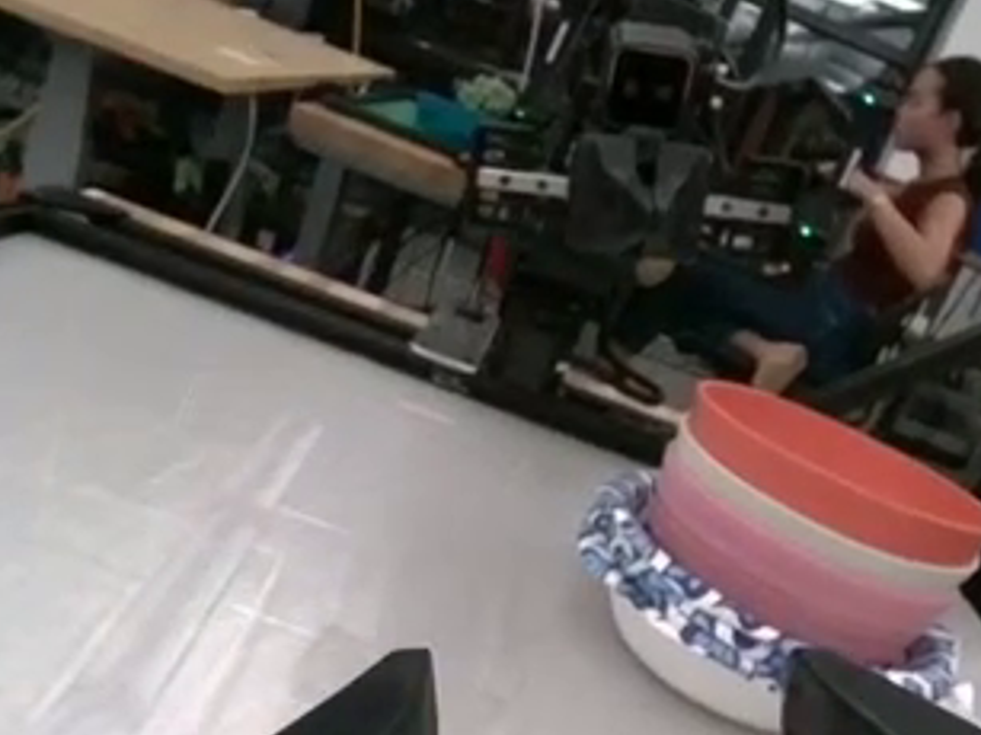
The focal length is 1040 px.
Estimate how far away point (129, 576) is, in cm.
39.3
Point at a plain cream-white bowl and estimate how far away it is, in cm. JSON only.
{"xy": [899, 573], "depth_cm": 43.5}
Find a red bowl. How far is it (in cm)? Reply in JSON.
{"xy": [893, 509], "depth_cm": 42.8}
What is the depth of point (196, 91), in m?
2.300
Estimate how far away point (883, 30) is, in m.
4.534
